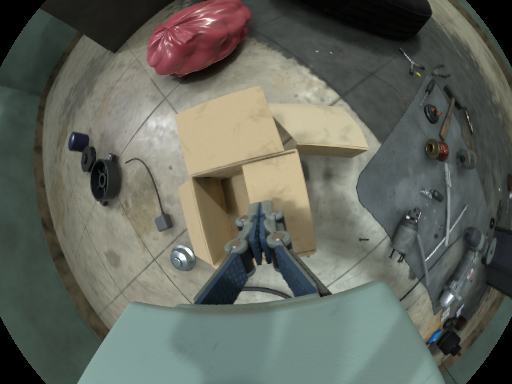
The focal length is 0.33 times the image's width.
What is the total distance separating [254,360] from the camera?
0.081 ft

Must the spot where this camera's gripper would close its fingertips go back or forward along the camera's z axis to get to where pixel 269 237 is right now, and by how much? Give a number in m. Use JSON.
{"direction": "back", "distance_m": 0.060}

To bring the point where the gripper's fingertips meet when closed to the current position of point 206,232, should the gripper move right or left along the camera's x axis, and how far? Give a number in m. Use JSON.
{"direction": "left", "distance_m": 0.076}

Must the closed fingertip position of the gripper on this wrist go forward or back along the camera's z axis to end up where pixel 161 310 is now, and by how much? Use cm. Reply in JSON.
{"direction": "back", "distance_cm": 12.6}

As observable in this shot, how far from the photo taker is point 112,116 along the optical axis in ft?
1.273

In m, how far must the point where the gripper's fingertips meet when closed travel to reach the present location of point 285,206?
0.050

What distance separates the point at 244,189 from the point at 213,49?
0.306 metres

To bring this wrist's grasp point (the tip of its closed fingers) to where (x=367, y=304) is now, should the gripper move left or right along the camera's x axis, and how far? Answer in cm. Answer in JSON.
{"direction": "right", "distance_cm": 2.1}

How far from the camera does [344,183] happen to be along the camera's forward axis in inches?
12.04

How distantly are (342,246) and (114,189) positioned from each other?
58.6 cm

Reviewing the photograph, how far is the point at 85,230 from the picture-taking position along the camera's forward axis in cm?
43.7

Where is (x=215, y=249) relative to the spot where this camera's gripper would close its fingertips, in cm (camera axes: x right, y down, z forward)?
(-6.7, 6.0, 7.5)

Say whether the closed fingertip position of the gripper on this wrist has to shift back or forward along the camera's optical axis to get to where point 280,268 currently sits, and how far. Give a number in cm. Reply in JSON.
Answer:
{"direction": "back", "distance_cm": 7.0}

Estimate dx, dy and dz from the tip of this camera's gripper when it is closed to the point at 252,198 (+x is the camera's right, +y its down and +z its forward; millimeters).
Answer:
(-11, -19, 46)

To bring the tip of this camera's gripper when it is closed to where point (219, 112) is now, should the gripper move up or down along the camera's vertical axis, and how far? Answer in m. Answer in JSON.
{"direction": "up", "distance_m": 0.127}

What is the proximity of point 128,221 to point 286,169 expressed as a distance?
17.73 inches

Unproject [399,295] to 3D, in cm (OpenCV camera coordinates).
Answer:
(39.0, 28.2, 28.8)

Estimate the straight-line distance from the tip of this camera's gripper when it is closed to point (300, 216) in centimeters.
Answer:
6.0

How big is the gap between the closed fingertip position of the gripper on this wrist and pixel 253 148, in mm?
87

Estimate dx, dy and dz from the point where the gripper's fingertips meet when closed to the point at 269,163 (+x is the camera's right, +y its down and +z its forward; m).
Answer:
(0.010, -0.062, 0.040)
